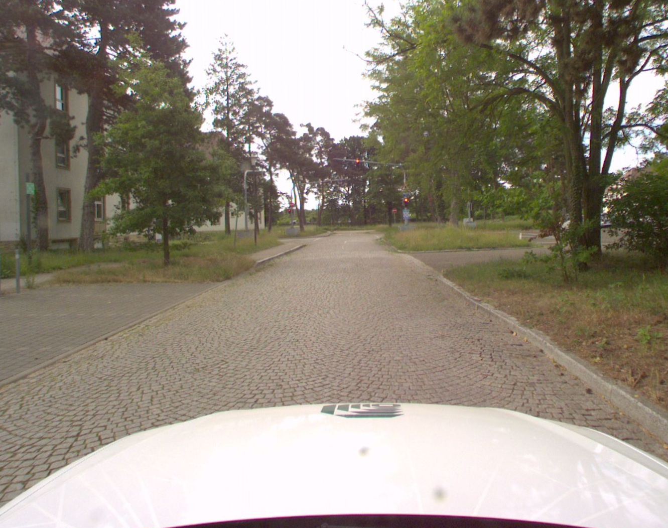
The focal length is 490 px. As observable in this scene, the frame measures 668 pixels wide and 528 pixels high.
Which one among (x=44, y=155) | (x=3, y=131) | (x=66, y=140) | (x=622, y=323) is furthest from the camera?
(x=44, y=155)

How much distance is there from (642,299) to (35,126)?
2703cm

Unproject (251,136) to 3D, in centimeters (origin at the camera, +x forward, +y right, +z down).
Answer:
(5702, -967, -1494)

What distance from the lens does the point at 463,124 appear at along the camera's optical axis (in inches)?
457

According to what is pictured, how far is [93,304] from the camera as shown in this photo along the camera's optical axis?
1111 centimetres

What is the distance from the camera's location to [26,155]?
28.3 metres

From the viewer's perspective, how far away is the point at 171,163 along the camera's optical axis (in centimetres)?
1794

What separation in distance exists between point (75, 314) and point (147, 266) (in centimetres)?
880

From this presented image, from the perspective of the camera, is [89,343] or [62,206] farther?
[62,206]

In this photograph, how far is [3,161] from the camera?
2757cm

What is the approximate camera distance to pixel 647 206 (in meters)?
10.1

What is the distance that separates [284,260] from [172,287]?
8.23 m

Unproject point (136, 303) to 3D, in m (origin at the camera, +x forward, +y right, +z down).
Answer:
(11.24, -4.40, 0.84)

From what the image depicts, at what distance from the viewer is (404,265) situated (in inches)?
695

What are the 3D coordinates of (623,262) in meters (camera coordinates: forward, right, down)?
(11.45, 6.97, -0.04)

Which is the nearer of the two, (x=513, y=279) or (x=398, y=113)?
(x=513, y=279)

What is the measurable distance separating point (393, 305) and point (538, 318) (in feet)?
9.61

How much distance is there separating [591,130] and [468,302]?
6025 mm

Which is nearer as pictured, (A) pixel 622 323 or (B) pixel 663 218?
(A) pixel 622 323

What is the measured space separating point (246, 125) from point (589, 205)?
50956 millimetres

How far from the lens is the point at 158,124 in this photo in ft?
57.0

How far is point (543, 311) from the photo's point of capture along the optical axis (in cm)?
690

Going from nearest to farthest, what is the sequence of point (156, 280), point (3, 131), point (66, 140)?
point (156, 280)
point (66, 140)
point (3, 131)
